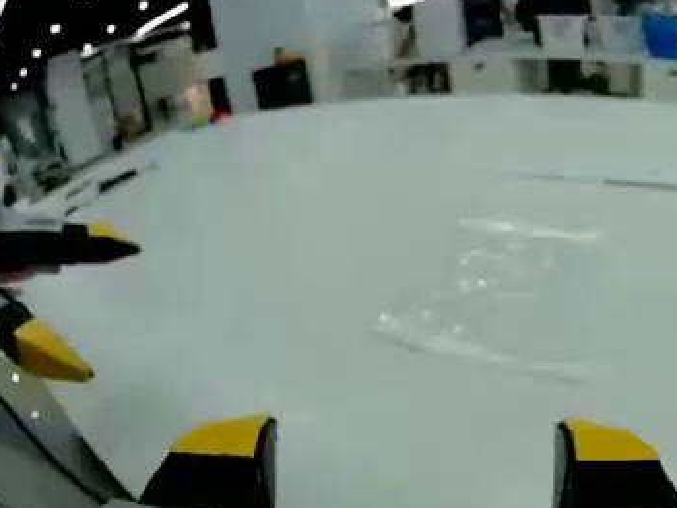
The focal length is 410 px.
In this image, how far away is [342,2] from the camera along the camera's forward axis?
7.992 feet

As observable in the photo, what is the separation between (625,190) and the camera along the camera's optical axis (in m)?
0.439

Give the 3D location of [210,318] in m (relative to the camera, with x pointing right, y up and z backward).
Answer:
(-0.132, -0.067, -0.404)

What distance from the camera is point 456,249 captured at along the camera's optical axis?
41.8 centimetres

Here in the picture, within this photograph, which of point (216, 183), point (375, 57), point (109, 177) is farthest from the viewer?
point (375, 57)

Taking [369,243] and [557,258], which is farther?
[369,243]

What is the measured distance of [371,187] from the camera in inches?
24.06

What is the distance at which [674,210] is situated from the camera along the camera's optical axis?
37.2 centimetres

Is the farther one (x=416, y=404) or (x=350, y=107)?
(x=350, y=107)

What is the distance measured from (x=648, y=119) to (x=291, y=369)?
890 millimetres

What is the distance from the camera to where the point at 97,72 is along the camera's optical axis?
4475mm

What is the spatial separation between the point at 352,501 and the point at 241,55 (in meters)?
3.013

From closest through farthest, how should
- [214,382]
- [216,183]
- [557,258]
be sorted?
[214,382] < [557,258] < [216,183]

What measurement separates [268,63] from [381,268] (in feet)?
8.515

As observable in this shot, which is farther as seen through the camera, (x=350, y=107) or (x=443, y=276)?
(x=350, y=107)

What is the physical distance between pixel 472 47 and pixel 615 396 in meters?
2.702

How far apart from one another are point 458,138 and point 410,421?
2.057ft

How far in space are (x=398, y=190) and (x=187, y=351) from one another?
0.365 m

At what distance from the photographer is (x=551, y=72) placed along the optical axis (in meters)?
2.685

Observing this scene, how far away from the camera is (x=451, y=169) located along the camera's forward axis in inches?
24.29

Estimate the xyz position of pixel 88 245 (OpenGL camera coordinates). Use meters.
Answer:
(-0.202, 0.003, -0.287)

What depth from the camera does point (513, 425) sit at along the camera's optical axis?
0.227 meters

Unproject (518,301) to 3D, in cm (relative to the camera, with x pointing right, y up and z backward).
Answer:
(15.1, -4.3, -32.4)
